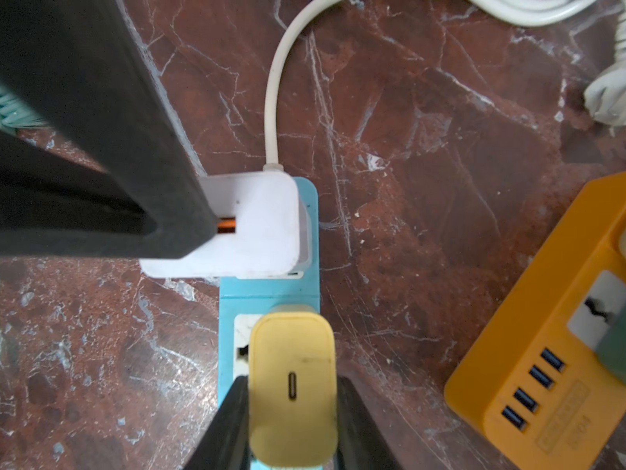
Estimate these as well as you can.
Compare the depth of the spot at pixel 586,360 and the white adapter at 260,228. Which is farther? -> The more distant is the spot at pixel 586,360.
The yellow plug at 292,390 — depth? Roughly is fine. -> Its depth is about 81 millimeters.
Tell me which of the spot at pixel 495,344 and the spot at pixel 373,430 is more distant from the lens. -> That would be the spot at pixel 495,344.
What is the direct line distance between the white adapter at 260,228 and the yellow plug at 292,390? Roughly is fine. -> roughly 48 millimeters
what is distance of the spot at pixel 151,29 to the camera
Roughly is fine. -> It's about 169 millimeters away.
